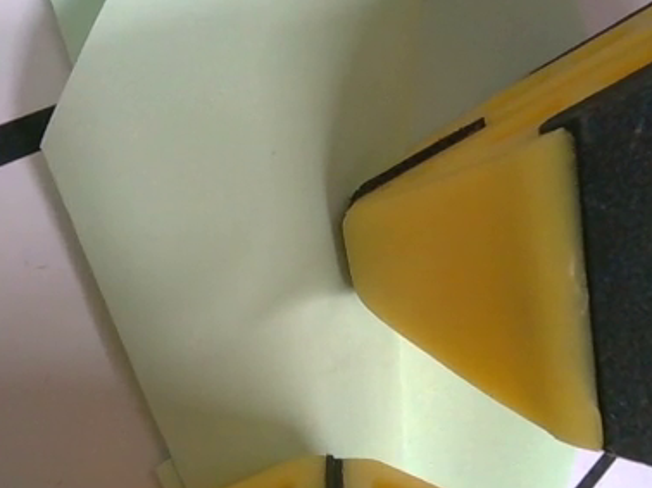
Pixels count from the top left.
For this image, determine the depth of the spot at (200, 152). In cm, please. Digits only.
8.6
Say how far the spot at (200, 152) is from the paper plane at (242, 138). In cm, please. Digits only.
0.6
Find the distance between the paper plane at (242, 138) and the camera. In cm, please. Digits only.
8.9
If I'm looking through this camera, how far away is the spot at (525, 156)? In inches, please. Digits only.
2.6
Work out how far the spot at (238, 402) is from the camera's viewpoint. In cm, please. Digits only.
9.0
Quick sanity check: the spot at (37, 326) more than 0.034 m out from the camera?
Yep.
